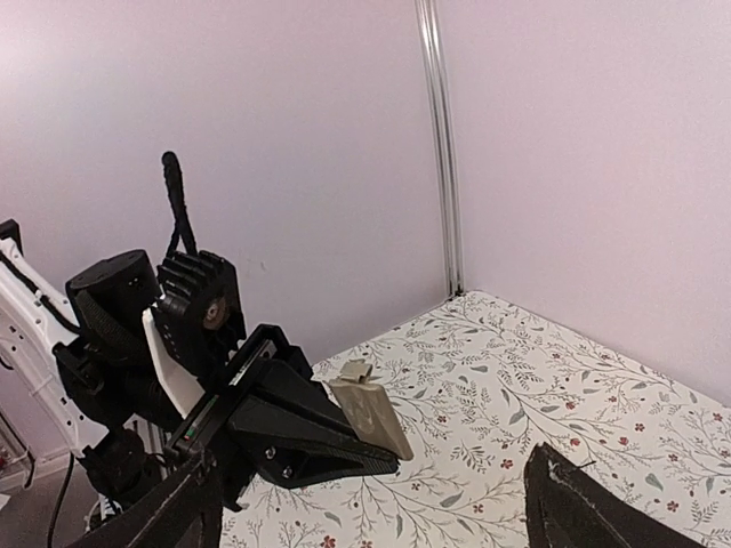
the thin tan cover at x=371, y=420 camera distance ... 6.0 inches
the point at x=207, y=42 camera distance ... 20.7 inches
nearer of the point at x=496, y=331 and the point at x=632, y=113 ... The point at x=632, y=113
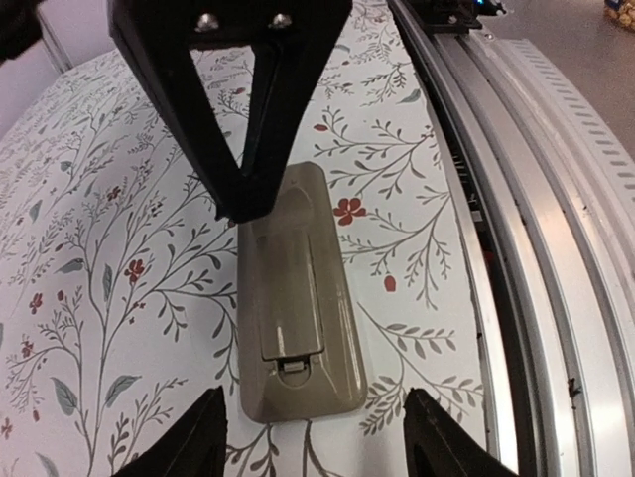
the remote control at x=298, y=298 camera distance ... 5.1 inches
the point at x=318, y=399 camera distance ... 4.3 inches
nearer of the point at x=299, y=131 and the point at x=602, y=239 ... The point at x=602, y=239
